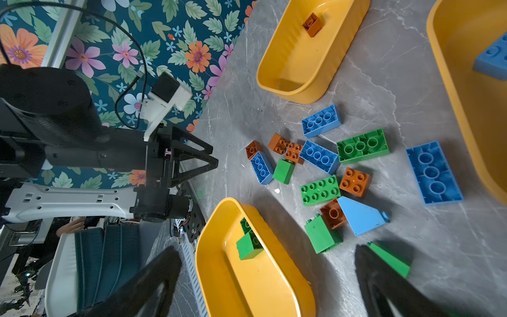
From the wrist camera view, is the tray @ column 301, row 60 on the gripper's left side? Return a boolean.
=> False
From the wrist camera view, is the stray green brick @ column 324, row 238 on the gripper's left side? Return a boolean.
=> False
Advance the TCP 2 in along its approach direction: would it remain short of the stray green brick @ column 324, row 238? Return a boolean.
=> True
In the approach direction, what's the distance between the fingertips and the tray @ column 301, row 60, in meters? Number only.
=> 0.384
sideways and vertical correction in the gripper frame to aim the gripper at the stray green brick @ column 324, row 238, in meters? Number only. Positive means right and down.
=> (0.085, 0.121)
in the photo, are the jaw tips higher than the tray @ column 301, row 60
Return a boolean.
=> False
